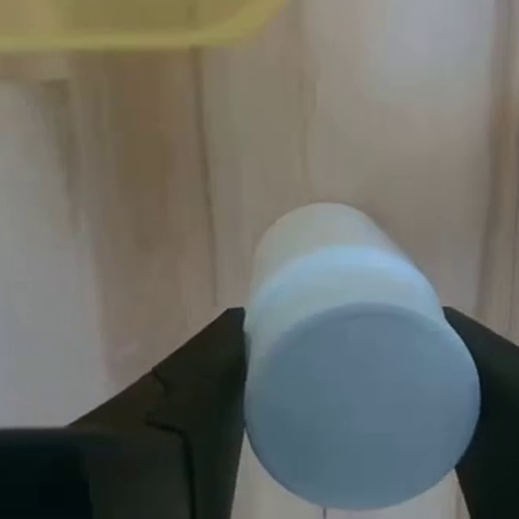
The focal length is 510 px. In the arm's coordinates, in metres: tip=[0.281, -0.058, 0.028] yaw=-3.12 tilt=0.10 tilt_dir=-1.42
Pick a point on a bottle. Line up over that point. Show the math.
Bottle: pixel (360, 386)
Where the gripper would land: (341, 328)
Gap right in the image ≈ 0.000 m
Gap up in the image ≈ 0.006 m (measured in the arm's xy plane; from this camera angle, the point appears below the landing spot)
Image right, in the arm's axes = (cos(yaw), sin(yaw)) = (cos(-3.12), sin(-3.12)) = (-1.000, -0.022)
Image up, in the arm's axes = (-sin(yaw), cos(yaw)) = (0.022, -1.000)
Move = gap right * image right + gap up * image up = 0.000 * (-1.000, -0.022) + 0.006 * (0.022, -1.000) = (0.000, -0.006) m
New position = tip + move = (0.281, -0.058) + (0.000, -0.006) = (0.281, -0.064) m
Length of the move = sqrt(0.000^2 + (-0.006)^2) = 0.006 m
Lined up before the move (within 0.02 m)? 0.006 < 0.02, so yes
